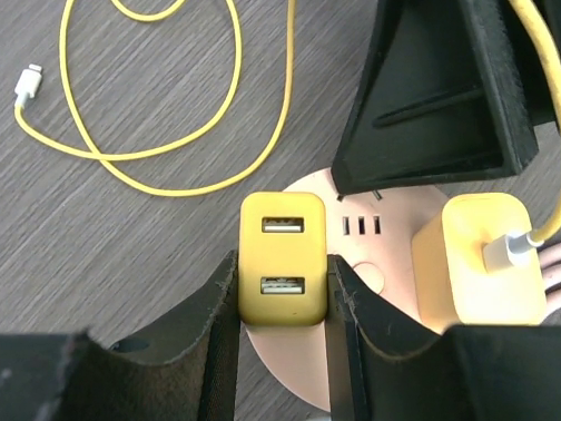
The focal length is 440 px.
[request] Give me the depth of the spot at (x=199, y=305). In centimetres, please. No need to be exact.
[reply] 10
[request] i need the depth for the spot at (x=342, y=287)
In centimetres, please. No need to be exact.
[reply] 11
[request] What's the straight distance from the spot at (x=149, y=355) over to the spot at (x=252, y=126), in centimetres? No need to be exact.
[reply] 17
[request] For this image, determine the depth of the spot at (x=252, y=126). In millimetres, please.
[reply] 222
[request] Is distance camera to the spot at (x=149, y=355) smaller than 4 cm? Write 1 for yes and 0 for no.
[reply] 0
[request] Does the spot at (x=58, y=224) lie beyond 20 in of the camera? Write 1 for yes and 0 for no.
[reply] 0
